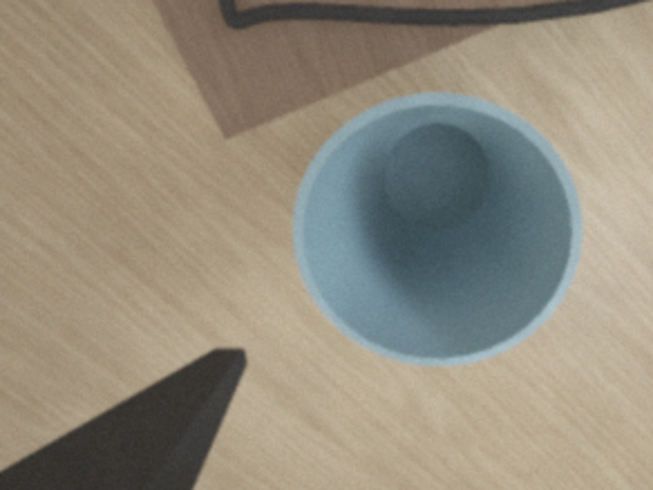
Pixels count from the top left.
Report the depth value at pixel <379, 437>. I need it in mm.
Approx. 280 mm.
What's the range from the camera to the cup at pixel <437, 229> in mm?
Approx. 217 mm.
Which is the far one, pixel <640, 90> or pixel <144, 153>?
Pixel <144, 153>.
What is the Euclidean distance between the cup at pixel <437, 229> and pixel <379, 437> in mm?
Approx. 148 mm.
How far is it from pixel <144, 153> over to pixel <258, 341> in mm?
Approx. 119 mm.
